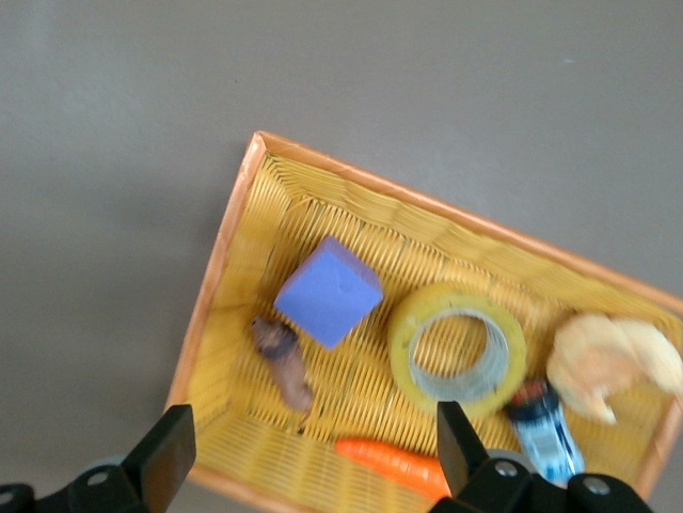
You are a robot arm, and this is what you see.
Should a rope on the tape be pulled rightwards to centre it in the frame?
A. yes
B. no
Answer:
B. no
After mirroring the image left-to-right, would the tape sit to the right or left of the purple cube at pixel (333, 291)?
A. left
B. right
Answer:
A. left
